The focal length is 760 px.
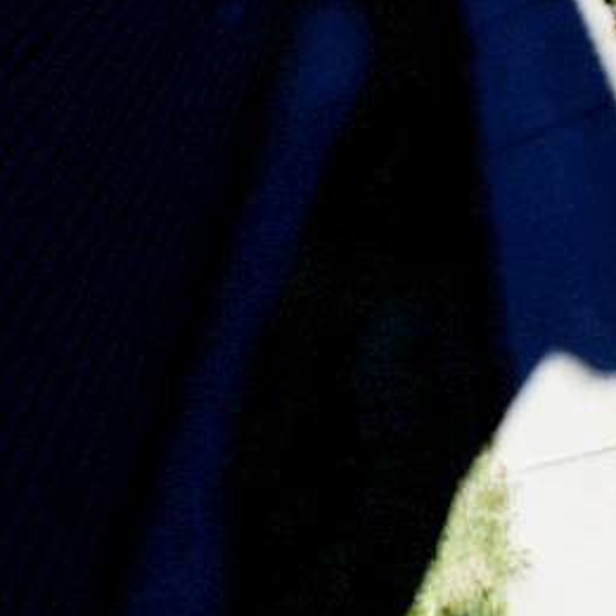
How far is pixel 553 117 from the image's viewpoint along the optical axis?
14.8 feet

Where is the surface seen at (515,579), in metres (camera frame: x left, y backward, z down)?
(-0.76, -2.90, 0.95)

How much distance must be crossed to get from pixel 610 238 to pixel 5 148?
4484 mm

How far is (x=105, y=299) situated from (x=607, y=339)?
4.26m

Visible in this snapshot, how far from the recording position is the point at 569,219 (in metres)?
3.89

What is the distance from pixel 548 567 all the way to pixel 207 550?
9.98 feet

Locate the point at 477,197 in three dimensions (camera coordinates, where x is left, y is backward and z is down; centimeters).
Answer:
(-101, -442, -68)

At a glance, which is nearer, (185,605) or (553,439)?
(553,439)

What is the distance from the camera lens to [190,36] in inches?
348

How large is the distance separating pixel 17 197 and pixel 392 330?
10.6ft

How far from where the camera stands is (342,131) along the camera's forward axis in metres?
6.61

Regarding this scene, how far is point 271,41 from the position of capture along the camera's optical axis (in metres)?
11.0

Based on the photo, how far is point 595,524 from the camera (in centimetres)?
285

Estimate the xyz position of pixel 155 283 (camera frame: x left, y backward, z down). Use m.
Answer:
(1.36, -6.98, -0.28)

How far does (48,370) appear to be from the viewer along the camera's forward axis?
5.67 metres

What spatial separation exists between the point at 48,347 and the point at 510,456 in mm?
3700

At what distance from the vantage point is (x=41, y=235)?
594cm

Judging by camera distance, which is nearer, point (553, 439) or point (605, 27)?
point (553, 439)

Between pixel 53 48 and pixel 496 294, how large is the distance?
482 centimetres

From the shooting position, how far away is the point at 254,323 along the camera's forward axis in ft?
22.4
